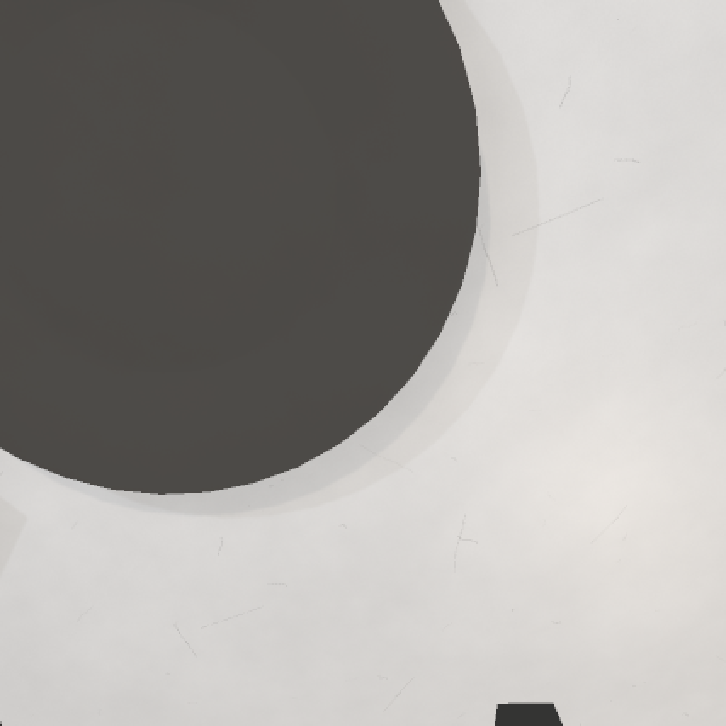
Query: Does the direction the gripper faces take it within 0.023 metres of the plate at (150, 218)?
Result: no
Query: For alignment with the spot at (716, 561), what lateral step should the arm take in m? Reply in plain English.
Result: I'd say 0.231 metres right.
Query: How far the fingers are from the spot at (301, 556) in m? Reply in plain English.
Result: I estimate 0.276 metres.
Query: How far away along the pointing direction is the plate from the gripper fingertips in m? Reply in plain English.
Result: The plate: 0.228 metres.
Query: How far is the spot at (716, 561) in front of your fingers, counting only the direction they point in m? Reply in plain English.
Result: 0.248 metres.
